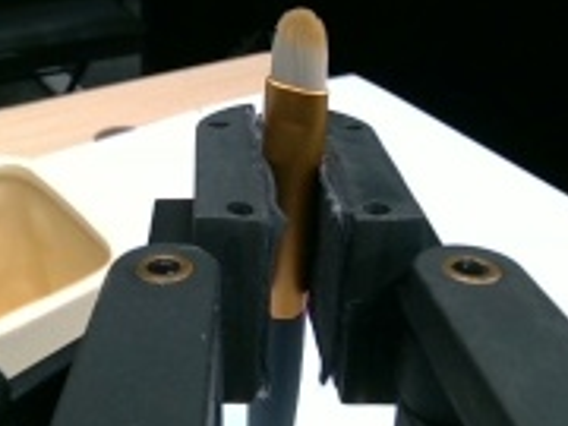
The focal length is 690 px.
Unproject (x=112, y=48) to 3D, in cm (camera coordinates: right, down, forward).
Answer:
(-30.6, -29.1, 118.0)

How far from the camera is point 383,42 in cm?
134.0

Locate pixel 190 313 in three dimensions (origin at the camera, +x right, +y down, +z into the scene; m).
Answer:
(-0.009, 0.010, 0.069)

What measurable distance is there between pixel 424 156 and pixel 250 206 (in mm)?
489

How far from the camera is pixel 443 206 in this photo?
50.4 cm

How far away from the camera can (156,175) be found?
46.1cm

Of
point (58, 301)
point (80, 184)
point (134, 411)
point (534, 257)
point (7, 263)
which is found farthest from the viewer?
point (534, 257)

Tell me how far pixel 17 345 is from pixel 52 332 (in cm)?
1.3

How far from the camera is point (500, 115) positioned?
3.880 ft

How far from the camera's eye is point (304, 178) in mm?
101

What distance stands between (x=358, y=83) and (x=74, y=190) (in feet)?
1.022

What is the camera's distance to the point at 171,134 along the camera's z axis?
1.659 feet

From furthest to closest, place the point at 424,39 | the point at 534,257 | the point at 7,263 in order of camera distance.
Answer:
1. the point at 424,39
2. the point at 534,257
3. the point at 7,263

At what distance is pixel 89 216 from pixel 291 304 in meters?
0.158

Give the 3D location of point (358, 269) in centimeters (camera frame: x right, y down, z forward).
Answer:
(0.9, 0.7, 8.5)

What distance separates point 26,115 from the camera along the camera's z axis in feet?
1.719

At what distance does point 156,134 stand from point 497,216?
256 mm

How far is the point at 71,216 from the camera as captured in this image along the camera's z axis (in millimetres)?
250

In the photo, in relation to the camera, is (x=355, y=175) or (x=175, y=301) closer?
(x=175, y=301)

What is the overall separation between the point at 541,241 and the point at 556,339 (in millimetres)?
454

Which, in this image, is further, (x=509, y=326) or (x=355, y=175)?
(x=355, y=175)

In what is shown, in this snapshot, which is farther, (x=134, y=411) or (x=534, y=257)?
(x=534, y=257)

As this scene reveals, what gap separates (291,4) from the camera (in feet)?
4.807
